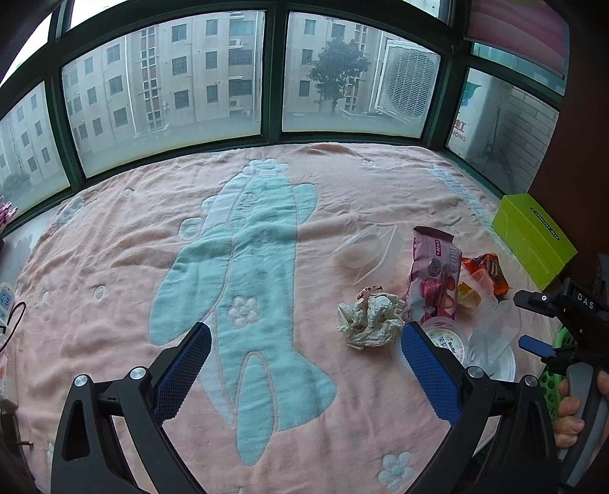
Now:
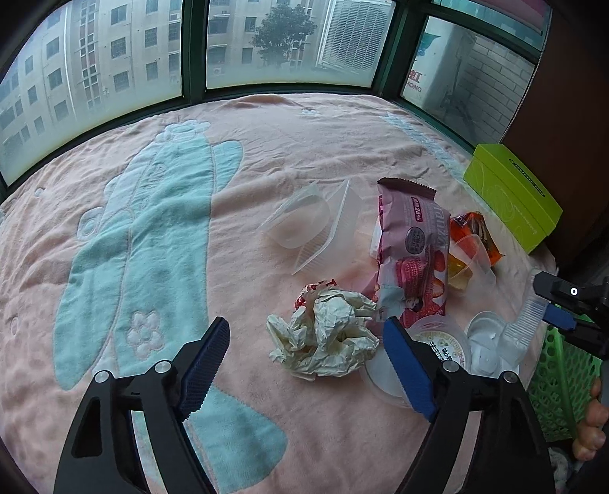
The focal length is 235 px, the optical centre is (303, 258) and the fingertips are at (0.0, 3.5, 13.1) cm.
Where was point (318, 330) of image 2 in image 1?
[369, 312]
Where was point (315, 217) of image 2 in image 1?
[371, 250]
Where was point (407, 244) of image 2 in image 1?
[428, 270]
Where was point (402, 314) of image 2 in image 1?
[422, 316]
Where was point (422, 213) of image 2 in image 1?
[441, 250]
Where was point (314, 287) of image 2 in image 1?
[369, 289]
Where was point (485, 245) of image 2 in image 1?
[494, 279]
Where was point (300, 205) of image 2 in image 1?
[361, 240]
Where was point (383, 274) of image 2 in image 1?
[412, 288]
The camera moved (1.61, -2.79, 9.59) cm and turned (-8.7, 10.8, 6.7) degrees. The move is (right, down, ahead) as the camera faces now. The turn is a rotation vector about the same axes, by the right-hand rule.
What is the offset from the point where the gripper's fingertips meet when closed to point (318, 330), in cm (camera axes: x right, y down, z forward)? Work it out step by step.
Same point in image 1: (369, 312)
Lens distortion: small
With the camera's turn undone = (369, 312) rotated by (8.7, -10.8, -6.7) degrees = (326, 269)
Parallax in y = 269 − 330 = -61 px
Pixels from centre = 269 − 258 = 11 px
Depth = (focal length × move down − pixels from centre × move ahead) / parallax = (235 × (-2.79) − 11 × 9.59) / (-61) = (-655.65 − 105.49) / (-61) = -761.14 / (-61) = 12.5 cm
Right of the camera ≈ 0.8 cm
Down from the camera ≈ 4.0 cm
From the fingertips = (right, down, depth) − fingertips = (0.8, 4.0, 12.5) − (0.0, 3.5, 13.1) = (0.8, 0.5, -0.6) cm
Between the fingers? yes
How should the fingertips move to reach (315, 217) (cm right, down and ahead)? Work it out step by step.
Same point in image 1: (371, 250)
Lens distortion: small
With the camera's turn undone = (371, 250) rotated by (8.7, -10.8, -6.7) degrees = (322, 209)
Parallax in y = 209 − 217 = -8 px, too small to triangulate
Depth ≈ 19.1 cm
Right of the camera = (x − centre x) × depth / focal length = (315 − 303) × 19.1 / 235 = 1.0 cm
Down from the camera = (y − centre y) × depth / focal length = (217 − 258) × 19.1 / 235 = -3.3 cm
From the fingertips = (right, down, depth) − fingertips = (1.0, -3.3, 19.1) − (0.0, 3.5, 13.1) = (1.0, -6.8, 6.0) cm
Between the fingers? no
